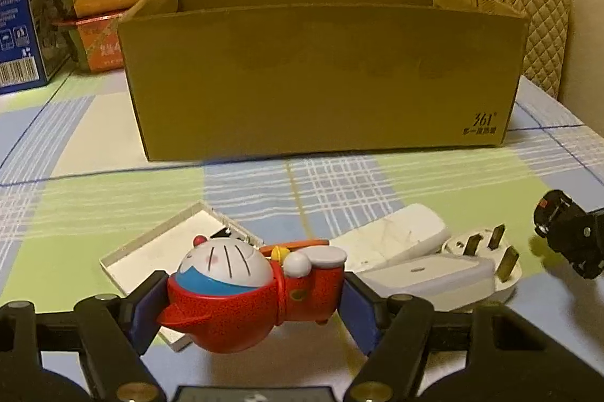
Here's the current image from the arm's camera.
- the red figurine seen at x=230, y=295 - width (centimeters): 3.6
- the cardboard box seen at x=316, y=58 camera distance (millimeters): 284
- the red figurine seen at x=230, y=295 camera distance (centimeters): 12.7
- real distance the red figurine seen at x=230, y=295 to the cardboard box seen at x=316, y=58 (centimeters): 21.0
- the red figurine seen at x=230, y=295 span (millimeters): 60
